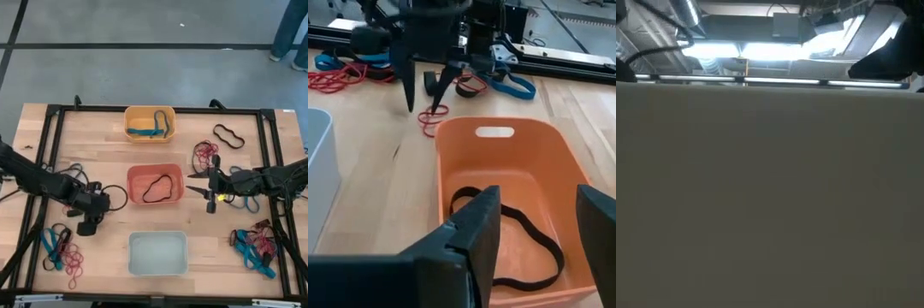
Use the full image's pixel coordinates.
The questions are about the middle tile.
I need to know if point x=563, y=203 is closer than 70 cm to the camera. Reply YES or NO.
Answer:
YES
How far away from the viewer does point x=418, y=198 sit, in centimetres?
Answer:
32.9 cm
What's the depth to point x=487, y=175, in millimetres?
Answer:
356 mm
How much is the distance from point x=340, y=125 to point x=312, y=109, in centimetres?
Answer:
11.8 cm
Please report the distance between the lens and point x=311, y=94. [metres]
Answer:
0.473 m
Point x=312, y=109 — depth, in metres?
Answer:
0.302 m
